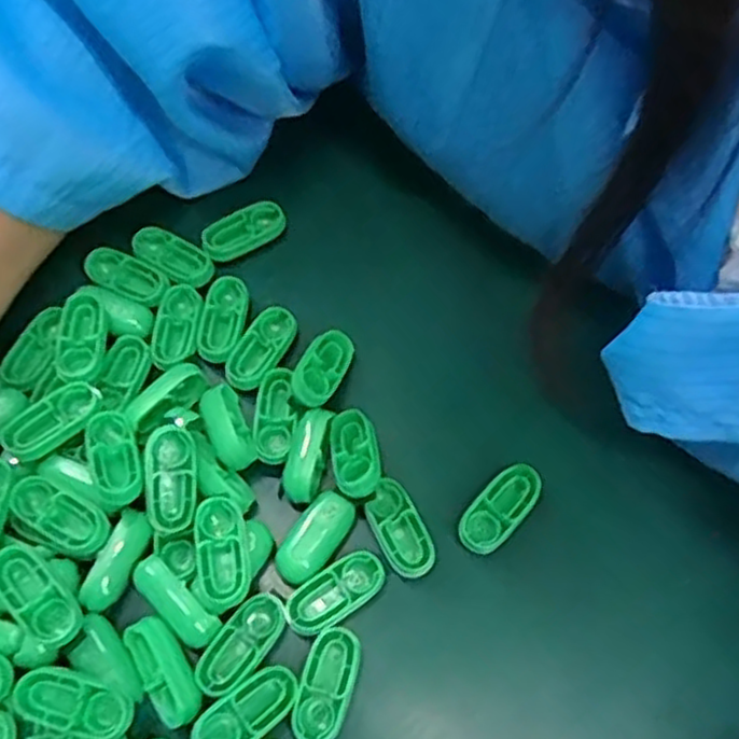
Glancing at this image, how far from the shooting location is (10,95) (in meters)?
0.25

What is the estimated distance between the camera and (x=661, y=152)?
0.709 feet

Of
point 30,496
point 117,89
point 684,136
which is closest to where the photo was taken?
point 684,136

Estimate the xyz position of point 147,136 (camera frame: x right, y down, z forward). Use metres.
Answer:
(-0.082, -0.086, 0.286)

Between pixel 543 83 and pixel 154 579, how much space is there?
0.20m

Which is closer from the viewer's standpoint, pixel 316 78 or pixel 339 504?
pixel 339 504

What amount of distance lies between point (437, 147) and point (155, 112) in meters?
0.11

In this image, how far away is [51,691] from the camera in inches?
8.92

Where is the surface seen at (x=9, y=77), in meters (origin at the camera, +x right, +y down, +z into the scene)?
(-0.115, -0.093, 0.247)

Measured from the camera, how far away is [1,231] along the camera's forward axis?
0.26m

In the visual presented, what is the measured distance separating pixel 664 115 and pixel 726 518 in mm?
134

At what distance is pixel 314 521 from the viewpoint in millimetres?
255

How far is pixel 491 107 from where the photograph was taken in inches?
9.85

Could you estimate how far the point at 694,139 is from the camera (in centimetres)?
21.2

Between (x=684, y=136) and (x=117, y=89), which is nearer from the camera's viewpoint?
(x=684, y=136)

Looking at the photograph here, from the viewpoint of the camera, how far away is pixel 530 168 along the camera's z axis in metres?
0.26

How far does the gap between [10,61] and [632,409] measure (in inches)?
9.01

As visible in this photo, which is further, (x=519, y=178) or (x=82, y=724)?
(x=519, y=178)

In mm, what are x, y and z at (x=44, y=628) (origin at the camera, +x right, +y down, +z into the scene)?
(-97, 77, 231)

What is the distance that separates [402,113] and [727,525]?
0.18 m

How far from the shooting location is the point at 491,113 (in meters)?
0.25

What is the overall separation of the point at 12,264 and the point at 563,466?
208mm

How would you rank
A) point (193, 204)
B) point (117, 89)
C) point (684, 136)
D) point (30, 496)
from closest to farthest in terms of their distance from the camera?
1. point (684, 136)
2. point (30, 496)
3. point (117, 89)
4. point (193, 204)
